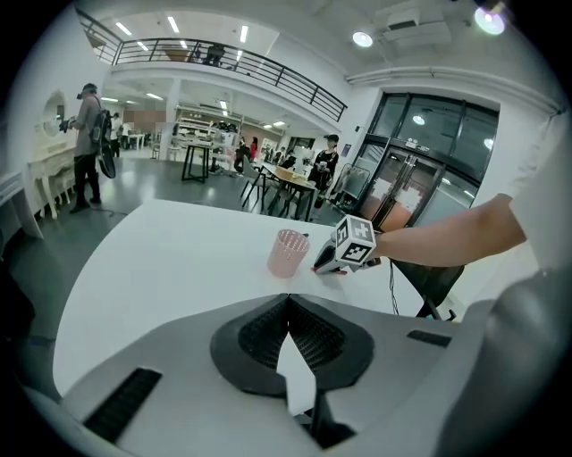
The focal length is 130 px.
- deeper of the point at (375, 173) and the holder at (288, 253): The point at (375, 173).
- the point at (398, 286) distance from lens: 0.48 metres.
- the point at (185, 294) distance from lens: 0.21 metres.
- nearest to cam (the point at (178, 302)|the point at (357, 203)): The point at (178, 302).
- the point at (280, 126) depth value: 4.91 metres.
- the point at (342, 200) camera depth: 4.43 metres.
